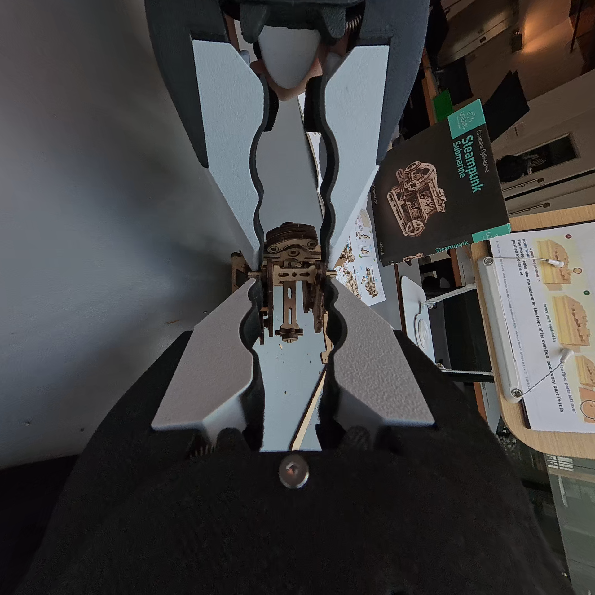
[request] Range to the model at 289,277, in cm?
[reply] 14.7 cm.
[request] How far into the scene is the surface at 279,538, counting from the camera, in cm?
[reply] 4.2 cm.
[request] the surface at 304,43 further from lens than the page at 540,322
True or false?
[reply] False.
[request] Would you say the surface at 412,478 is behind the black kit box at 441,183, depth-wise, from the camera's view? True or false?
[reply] False.
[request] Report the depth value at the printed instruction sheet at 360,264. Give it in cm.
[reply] 36.2 cm.
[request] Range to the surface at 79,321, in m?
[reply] 0.118 m.
